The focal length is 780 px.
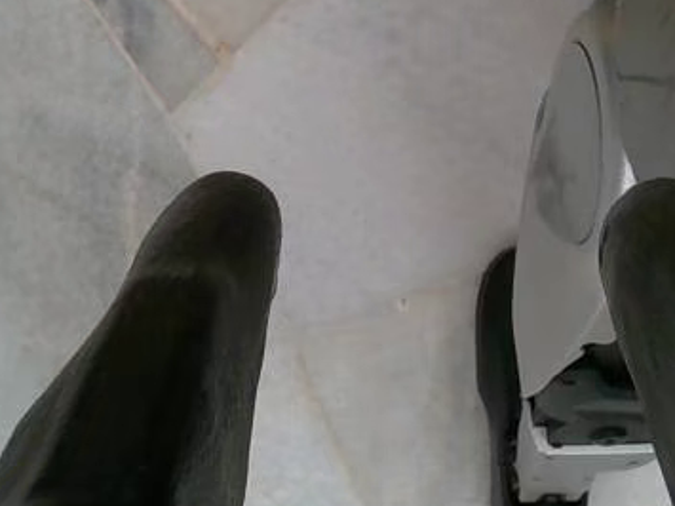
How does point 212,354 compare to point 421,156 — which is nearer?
point 212,354

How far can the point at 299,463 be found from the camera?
0.539 metres

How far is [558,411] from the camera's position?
0.993 ft

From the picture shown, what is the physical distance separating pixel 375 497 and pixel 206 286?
489 mm

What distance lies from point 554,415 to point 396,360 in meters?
0.226

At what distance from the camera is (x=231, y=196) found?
0.312 ft

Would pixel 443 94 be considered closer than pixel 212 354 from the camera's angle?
No

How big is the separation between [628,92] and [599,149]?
32mm

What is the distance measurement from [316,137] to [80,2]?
0.194 m

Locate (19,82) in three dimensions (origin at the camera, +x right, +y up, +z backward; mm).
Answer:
(-224, 121, -552)

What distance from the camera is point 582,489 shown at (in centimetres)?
44.8

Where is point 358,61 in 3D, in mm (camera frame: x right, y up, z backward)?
(14, 131, -519)

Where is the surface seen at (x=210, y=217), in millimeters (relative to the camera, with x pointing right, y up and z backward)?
(-14, 4, -89)

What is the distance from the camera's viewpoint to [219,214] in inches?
3.53

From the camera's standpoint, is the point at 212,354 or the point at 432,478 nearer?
the point at 212,354

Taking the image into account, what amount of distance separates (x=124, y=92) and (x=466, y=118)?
238mm

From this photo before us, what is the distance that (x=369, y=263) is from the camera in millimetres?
526

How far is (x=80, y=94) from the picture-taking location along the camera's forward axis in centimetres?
54.6

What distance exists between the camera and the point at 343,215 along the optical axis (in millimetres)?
526

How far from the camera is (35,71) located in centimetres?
55.0

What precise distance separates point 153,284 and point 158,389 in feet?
0.045
